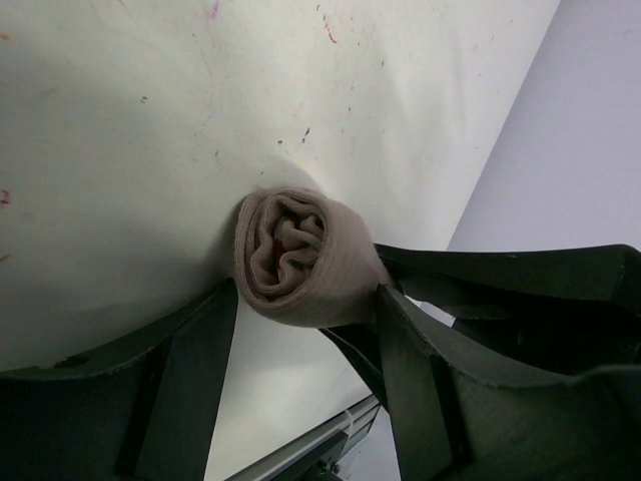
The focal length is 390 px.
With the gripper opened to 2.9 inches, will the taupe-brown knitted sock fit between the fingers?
yes
